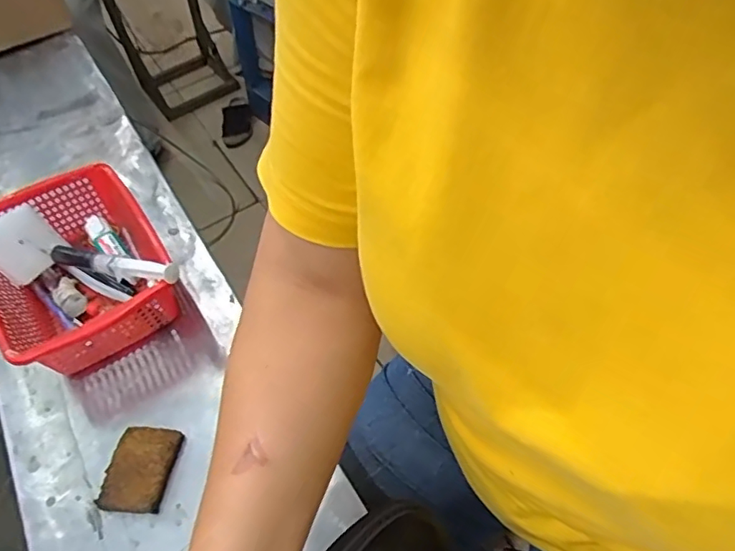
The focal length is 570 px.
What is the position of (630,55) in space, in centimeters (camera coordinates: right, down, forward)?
(7.9, -6.6, 17.0)

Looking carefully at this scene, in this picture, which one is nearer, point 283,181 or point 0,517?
point 283,181

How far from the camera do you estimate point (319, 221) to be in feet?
0.937

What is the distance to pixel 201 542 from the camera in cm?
28.5

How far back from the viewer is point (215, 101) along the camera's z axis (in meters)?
2.177

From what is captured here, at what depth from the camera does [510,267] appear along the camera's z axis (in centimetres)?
20.2

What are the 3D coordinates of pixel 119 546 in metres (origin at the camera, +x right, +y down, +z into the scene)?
(-0.185, 0.203, 0.420)

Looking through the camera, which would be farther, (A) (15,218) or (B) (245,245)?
(B) (245,245)

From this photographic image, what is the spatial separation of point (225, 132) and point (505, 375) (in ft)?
6.678

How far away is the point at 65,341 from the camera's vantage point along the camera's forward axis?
46.9cm

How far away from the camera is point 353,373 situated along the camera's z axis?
0.324m

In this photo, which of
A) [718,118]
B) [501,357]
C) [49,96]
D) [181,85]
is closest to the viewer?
[718,118]

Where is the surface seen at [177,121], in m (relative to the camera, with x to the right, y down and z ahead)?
(-0.682, -0.551, 2.140)

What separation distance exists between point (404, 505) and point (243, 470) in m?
0.115

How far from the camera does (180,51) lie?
2473mm

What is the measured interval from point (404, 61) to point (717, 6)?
0.317 ft

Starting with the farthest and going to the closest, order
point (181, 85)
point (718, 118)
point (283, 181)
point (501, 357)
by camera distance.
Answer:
point (181, 85) > point (283, 181) > point (501, 357) > point (718, 118)

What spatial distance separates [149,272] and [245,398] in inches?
9.62

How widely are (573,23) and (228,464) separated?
0.831ft

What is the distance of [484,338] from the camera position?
0.698 ft

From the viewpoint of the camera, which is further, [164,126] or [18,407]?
[164,126]

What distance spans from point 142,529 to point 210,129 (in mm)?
1915

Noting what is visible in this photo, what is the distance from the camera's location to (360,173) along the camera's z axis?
227 mm
